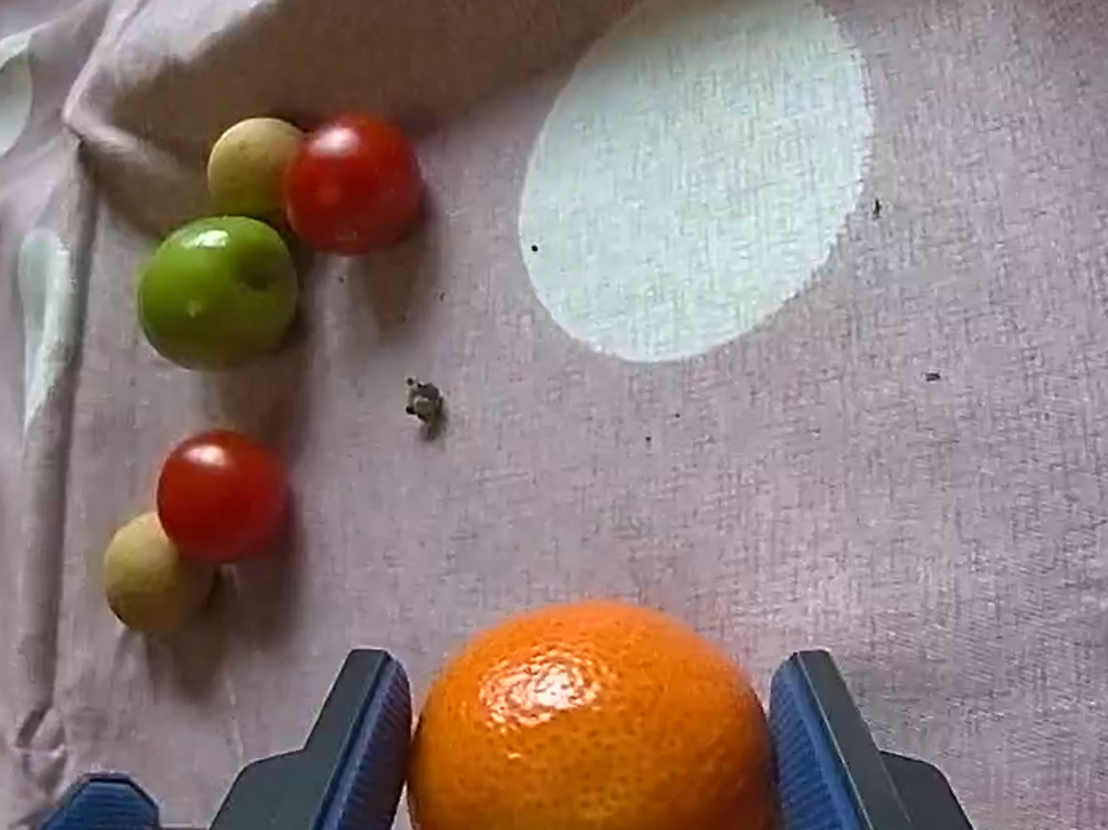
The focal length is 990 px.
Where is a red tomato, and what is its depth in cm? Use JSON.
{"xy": [347, 187], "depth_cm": 18.1}
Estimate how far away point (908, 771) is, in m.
0.093
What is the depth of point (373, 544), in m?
0.181
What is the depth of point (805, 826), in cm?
9.8
